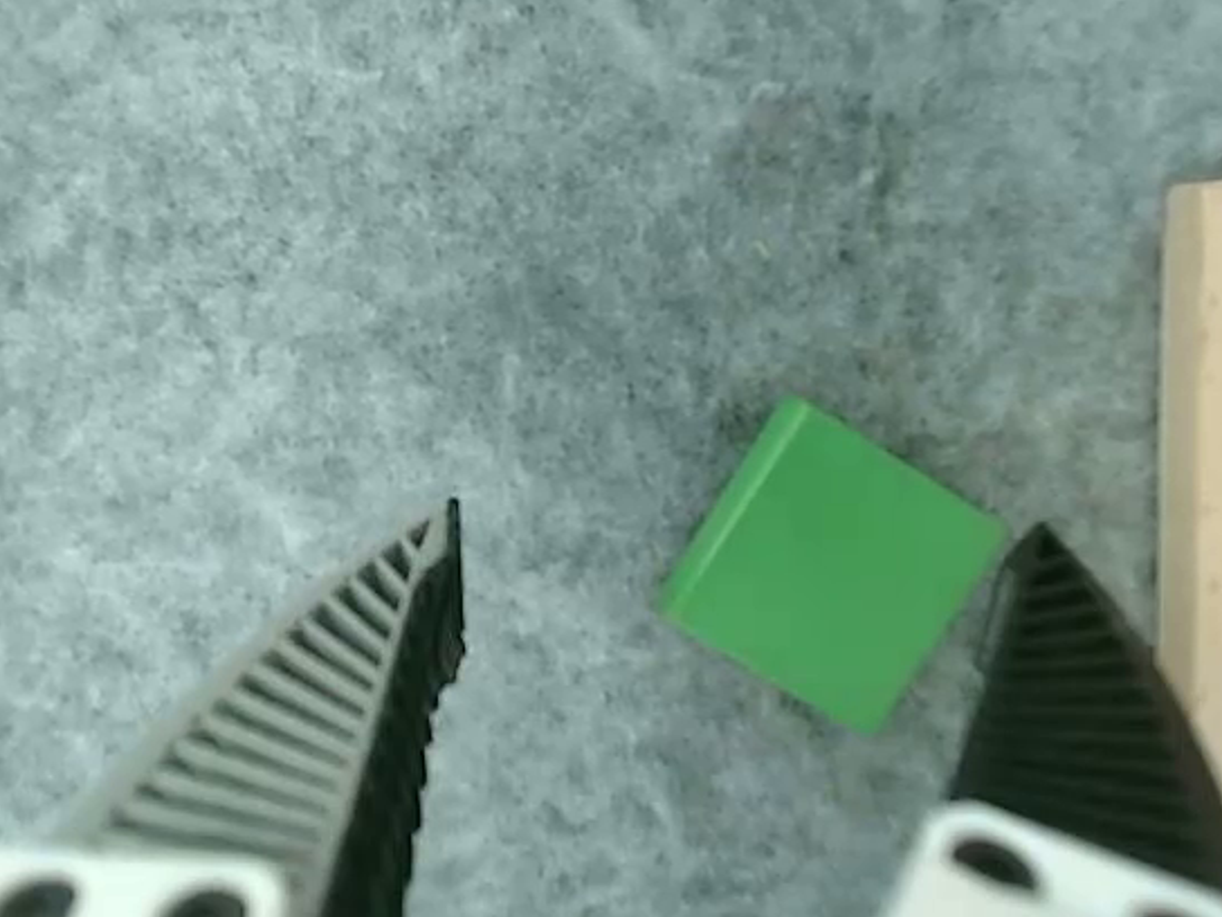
(1) What width must the gripper clear to close on the green square? Tell me briefly.
Solution: About 34 mm, judging by the image.
(2) What's the z-distance of the green square from the camera? Tell me briefly.
Solution: 131 mm or so.
